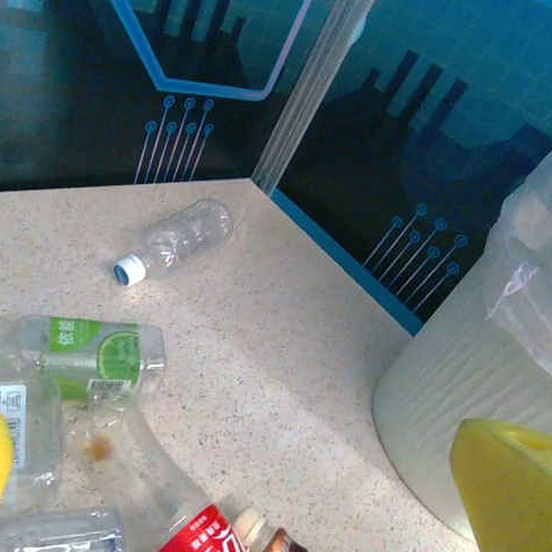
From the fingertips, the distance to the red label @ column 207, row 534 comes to 22.7 centimeters.
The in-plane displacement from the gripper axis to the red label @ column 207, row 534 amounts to 1.4 centimeters left and 19.9 centimeters down.
